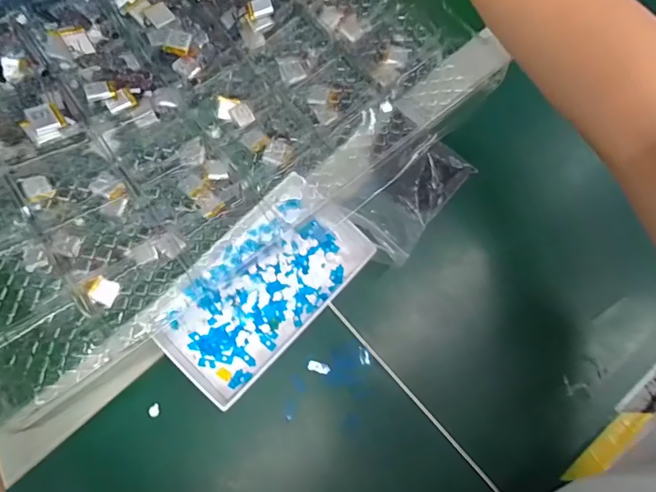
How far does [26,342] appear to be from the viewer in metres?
0.302

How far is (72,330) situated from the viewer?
30.6cm

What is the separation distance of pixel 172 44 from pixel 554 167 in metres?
0.346

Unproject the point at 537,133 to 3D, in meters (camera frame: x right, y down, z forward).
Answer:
(0.178, -0.095, 0.386)

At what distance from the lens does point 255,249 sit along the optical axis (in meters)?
0.390

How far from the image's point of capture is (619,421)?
1.188 feet

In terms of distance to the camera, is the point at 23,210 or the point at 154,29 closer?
the point at 23,210

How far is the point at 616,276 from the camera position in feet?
1.212

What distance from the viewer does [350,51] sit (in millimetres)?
394

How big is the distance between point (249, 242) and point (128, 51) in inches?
7.80

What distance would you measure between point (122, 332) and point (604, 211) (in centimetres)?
37.6

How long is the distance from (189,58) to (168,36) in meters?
0.026

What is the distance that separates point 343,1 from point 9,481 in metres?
0.481

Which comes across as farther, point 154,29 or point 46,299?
point 154,29

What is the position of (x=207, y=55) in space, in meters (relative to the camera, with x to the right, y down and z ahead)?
(-0.108, -0.171, 0.409)

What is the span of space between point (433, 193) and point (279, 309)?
0.165 metres

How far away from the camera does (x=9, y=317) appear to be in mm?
307

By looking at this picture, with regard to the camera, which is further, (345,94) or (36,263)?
(345,94)

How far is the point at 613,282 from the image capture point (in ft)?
1.222

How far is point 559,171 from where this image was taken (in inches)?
15.13

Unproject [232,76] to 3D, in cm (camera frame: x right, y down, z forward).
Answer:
(-8.5, -15.1, 40.5)
